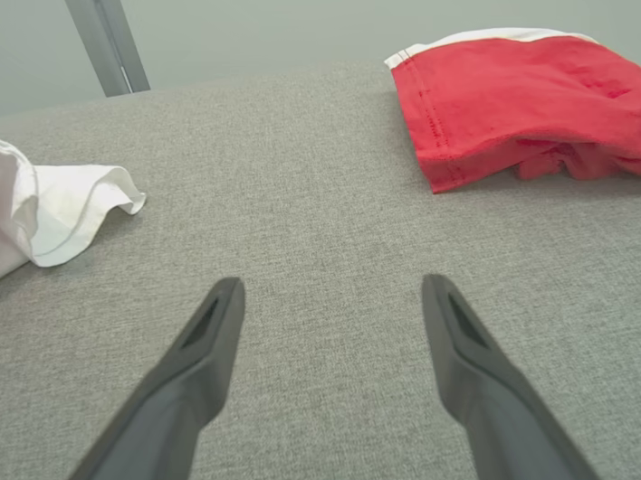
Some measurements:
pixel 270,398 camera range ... 168 millimeters
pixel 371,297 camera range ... 197 millimeters
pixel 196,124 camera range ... 329 millimeters
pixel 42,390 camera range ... 177 millimeters
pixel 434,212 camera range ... 234 millimeters
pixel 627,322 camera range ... 181 millimeters
